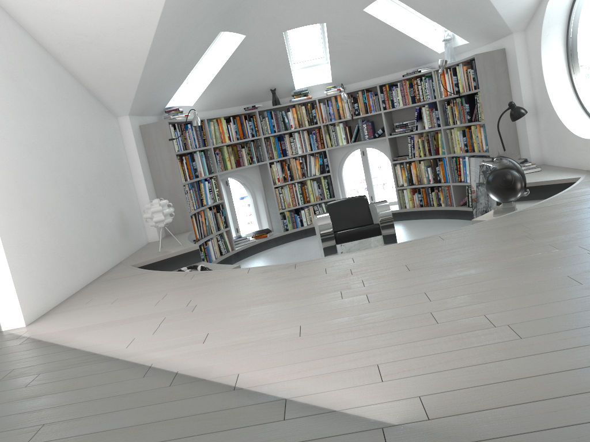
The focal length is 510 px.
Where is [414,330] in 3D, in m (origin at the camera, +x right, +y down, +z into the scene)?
(0.49, 0.51, 2.08)

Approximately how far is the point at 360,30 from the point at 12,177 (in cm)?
477

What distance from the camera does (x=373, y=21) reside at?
6.53 meters

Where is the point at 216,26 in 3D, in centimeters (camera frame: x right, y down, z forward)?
(-88, -200, 570)

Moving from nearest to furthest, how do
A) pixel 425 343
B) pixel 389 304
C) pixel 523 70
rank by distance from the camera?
pixel 425 343 → pixel 389 304 → pixel 523 70

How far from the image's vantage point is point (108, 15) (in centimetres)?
417

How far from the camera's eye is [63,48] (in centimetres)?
446

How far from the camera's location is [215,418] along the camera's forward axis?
1.72m

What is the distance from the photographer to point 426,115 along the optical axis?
23.3ft

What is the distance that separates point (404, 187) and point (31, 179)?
5159 mm

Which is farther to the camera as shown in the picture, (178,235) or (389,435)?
(178,235)

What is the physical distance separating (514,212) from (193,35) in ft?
11.8

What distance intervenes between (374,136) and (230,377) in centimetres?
604

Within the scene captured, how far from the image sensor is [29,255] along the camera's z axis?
11.8 feet

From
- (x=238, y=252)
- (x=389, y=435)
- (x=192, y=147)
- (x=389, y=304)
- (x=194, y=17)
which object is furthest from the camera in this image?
(x=238, y=252)

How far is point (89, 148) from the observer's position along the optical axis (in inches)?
192

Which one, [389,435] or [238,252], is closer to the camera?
[389,435]

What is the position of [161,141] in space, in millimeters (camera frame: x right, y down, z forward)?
(-1593, -767, 6072)

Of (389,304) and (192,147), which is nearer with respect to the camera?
(389,304)

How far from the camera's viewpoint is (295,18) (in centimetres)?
656

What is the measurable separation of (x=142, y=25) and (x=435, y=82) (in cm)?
397

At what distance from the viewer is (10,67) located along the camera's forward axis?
3.83 metres

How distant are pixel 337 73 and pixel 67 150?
14.5ft
